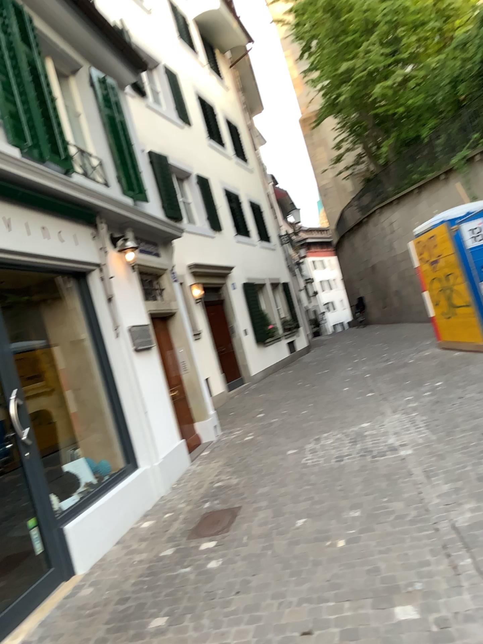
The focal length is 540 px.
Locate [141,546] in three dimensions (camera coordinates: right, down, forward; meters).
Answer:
(-0.78, 1.73, 4.12)

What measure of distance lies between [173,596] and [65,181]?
3424 mm

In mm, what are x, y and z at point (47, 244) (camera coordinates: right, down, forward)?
(-1653, -647, 4551)

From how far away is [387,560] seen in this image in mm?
2930

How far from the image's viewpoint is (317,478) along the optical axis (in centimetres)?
460

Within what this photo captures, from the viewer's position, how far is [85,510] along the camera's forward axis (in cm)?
426

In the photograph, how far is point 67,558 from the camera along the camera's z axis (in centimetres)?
384

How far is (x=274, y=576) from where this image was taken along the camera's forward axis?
3.11 meters

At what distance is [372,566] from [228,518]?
5.05 feet

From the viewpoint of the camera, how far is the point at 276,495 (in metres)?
4.43

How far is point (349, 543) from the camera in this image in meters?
3.25

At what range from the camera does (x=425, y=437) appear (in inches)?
194

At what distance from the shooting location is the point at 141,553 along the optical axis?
13.0 ft

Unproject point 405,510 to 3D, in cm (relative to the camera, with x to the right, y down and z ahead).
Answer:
(106, 125, 350)
